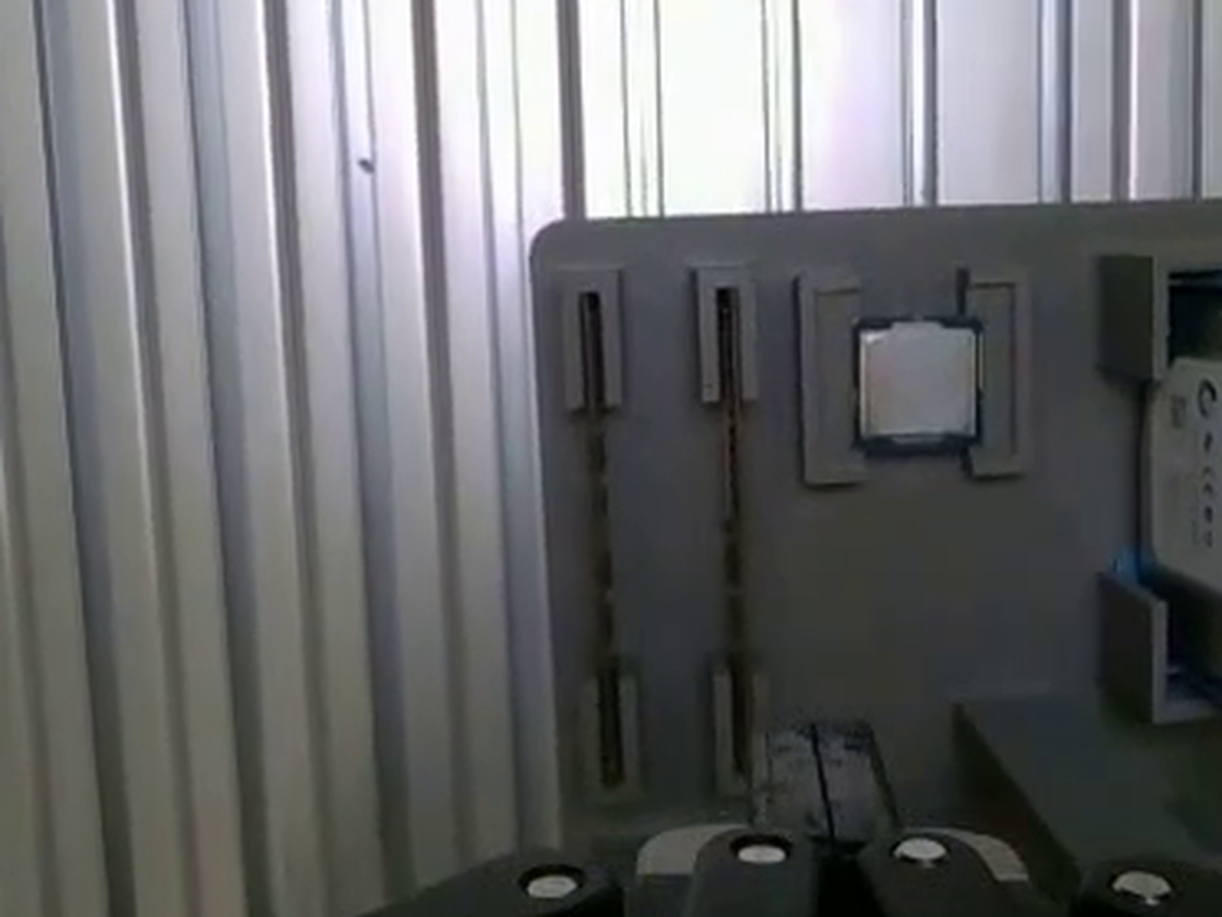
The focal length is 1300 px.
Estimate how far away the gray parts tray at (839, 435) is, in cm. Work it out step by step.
Physical span ≈ 17.0 cm
Edges: (548, 531), (1135, 503)
Span in pixels = √((1135 − 548)² + (531 − 503)²) = 588 px
Depth = focal length × physical span / span in pixels = 1300 × 17.0 / 588 = 37.6 cm
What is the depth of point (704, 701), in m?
0.372
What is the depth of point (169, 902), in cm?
37.6
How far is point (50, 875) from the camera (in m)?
0.376
